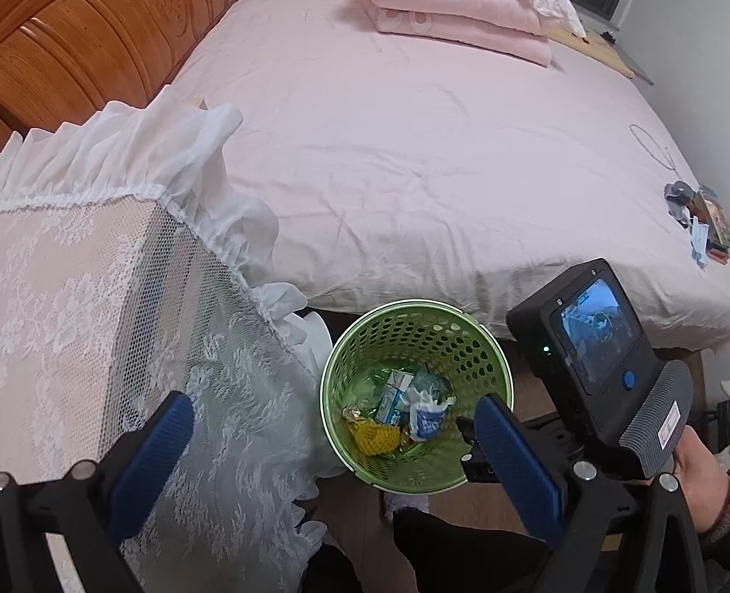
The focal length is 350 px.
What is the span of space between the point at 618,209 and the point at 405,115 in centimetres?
55.8

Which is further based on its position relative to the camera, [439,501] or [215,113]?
[439,501]

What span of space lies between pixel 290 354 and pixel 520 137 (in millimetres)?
716

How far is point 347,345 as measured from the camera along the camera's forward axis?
47.5 cm

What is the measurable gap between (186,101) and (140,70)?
25.99 inches

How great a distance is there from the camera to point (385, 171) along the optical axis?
2.038ft

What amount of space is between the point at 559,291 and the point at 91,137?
0.336 meters

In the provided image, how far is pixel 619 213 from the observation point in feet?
2.146

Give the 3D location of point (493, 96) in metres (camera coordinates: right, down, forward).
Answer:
(0.355, -0.534, 0.780)

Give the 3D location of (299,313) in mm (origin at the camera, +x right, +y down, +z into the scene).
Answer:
(-115, 31, 607)

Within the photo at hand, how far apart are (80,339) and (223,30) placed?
1.241 metres

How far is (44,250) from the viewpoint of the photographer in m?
0.167

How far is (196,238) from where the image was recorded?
222mm

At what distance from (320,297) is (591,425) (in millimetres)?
478

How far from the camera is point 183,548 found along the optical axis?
0.191 m

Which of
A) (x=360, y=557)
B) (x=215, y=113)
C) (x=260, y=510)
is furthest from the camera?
(x=360, y=557)

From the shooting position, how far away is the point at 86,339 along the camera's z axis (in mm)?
148

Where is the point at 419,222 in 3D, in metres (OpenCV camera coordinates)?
(0.093, -0.125, 0.575)

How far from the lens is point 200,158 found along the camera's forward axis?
199mm

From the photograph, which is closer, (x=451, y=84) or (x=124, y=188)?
(x=124, y=188)

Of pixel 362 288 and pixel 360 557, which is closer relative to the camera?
pixel 362 288

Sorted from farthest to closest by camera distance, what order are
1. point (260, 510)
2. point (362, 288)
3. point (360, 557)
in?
point (360, 557)
point (362, 288)
point (260, 510)

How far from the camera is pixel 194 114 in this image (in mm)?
213
